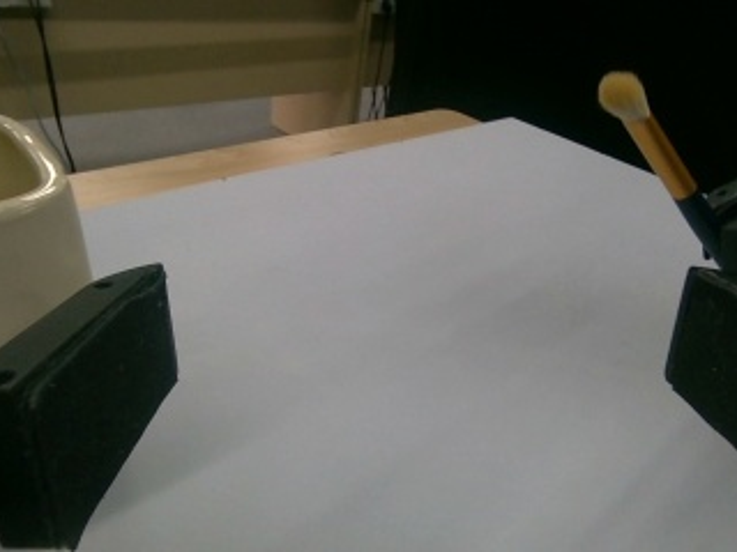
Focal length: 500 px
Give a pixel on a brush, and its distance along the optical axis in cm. (655, 143), 14.2 cm
